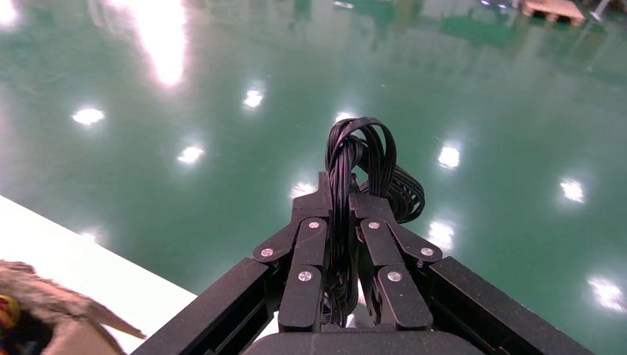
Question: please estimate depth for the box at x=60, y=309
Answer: 24.3 centimetres

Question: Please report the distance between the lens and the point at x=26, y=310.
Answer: 24.2 centimetres

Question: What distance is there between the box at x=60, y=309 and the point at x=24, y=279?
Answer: 4.0 centimetres

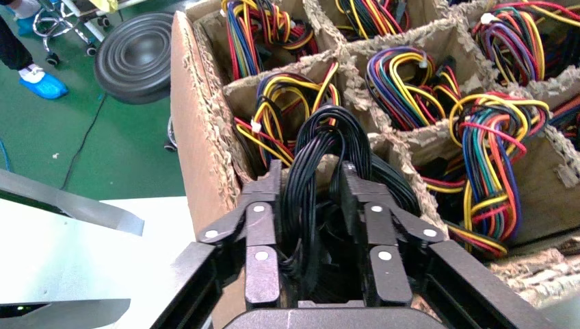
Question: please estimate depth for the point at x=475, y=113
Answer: 17.1 centimetres

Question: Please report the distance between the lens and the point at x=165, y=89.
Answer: 83.6 centimetres

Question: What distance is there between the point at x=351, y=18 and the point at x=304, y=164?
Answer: 15.7 centimetres

